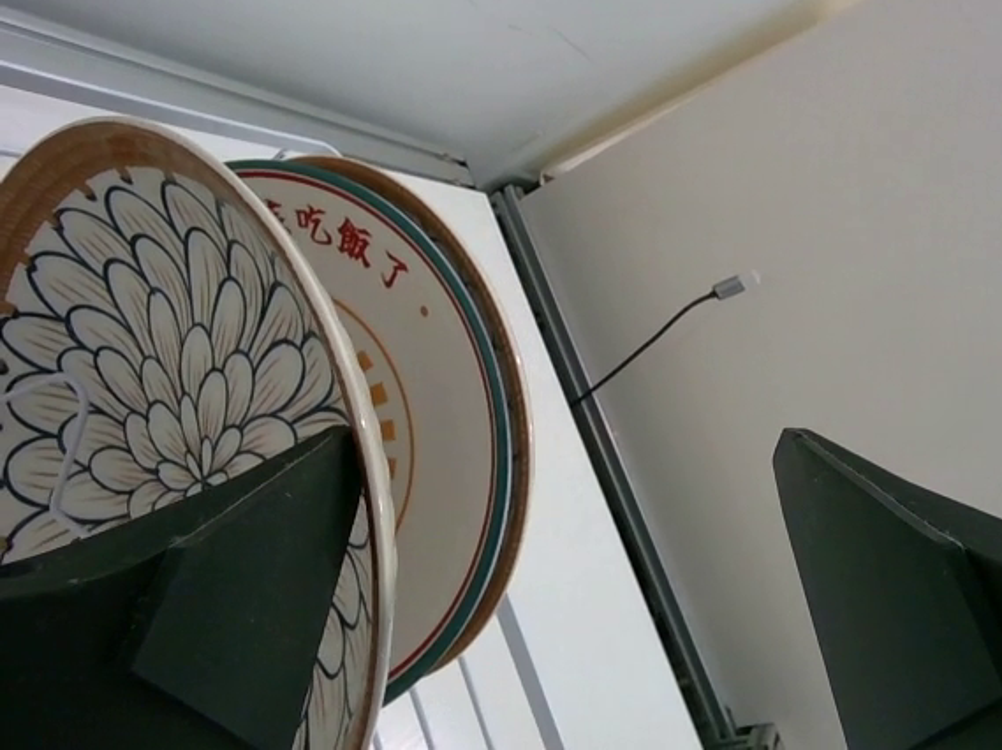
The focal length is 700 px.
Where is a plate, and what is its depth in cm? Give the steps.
Location: (405, 305)
Edges: (337, 174), (469, 620)
Apparent size = √((469 - 337)² + (620 - 174)²) = 465 px
True size ≈ 15.1 cm
Depth = focal length · true size / apparent size = 700 · 15.1 / 465 = 22.7 cm
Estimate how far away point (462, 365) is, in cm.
22.2
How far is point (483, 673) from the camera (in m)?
0.451
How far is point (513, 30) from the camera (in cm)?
60.6
